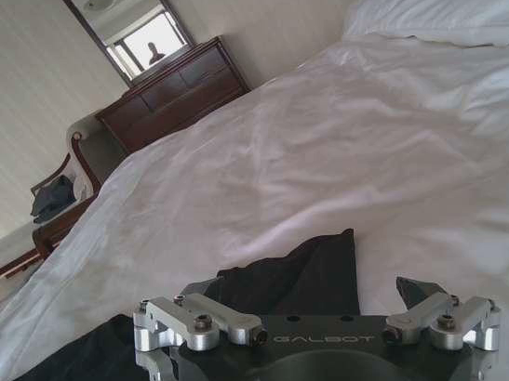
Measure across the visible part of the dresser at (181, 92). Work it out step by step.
Physical size ≈ 112.3 cm
Opposite edges: (112, 133), (233, 62)
Size in the image = √((233 − 112)² + (133 − 62)²) = 140 px
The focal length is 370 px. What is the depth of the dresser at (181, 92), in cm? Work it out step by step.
Distance = focal length × physical size ÷ size in the image = 370 × 112.3 ÷ 140 = 296.8 cm
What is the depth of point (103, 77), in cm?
316.3
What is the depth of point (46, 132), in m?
3.296
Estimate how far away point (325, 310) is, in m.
0.302
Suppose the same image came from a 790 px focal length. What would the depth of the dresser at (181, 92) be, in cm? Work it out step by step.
Distance = focal length × physical size ÷ size in the image = 790 × 112.3 ÷ 140 = 633.7 cm
